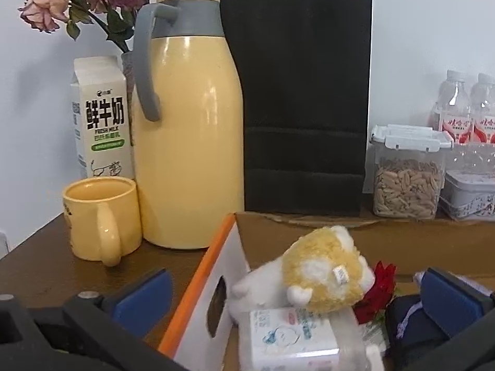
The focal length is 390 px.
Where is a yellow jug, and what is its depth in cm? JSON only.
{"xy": [188, 93], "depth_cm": 41.0}
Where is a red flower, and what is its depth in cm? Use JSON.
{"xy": [377, 300], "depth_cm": 29.8}
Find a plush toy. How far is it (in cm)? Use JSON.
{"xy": [321, 274], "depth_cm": 24.4}
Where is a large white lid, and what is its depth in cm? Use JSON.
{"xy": [414, 138], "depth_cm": 53.1}
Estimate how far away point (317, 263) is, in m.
0.249
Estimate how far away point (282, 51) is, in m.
0.538
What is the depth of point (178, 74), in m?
0.404
